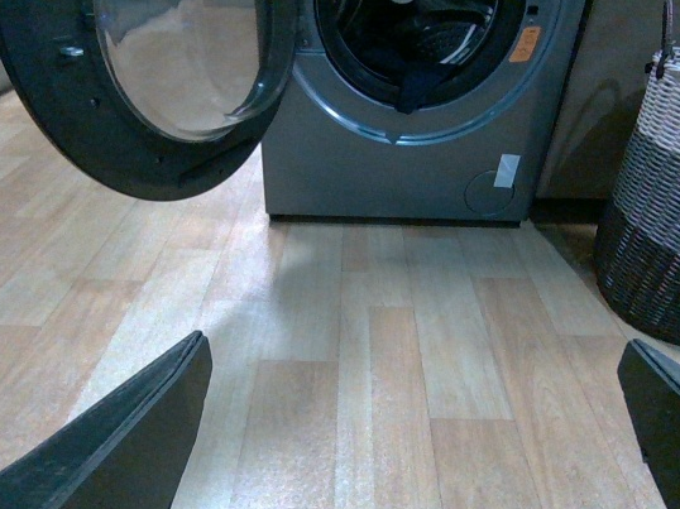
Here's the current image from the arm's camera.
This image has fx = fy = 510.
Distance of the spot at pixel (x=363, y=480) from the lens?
About 65.7 centimeters from the camera.
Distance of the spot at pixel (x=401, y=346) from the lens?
About 87.3 centimeters from the camera.
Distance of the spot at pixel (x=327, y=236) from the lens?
About 113.5 centimeters from the camera.
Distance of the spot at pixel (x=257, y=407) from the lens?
About 75.4 centimeters from the camera.
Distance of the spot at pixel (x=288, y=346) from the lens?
About 86.1 centimeters from the camera.
